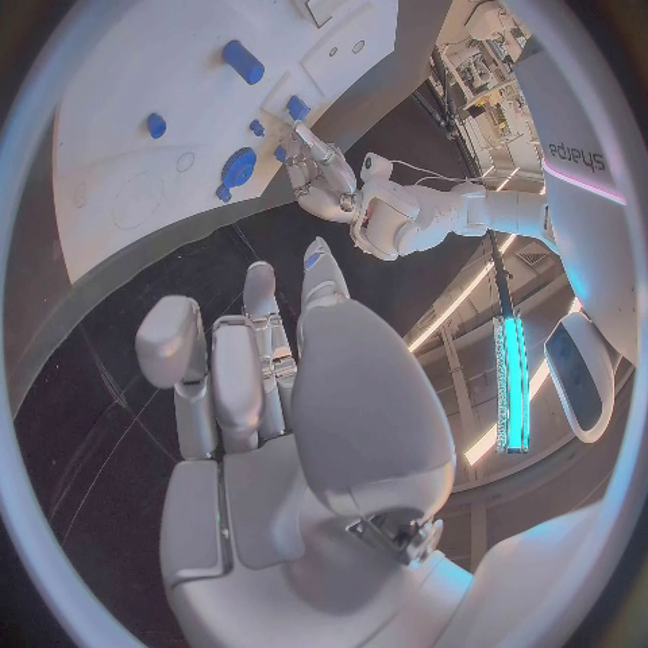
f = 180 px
the surface at (159, 250) distance to camera (inches) ... 9
less depth (the surface at (465, 321) vs the surface at (166, 224)) ... surface at (166, 224)
the surface at (276, 176) depth estimate (inches) ... 15
the surface at (235, 259) or the surface at (477, 246) in front ... surface at (235, 259)
estimated depth of the surface at (424, 305) (inches) ... 51
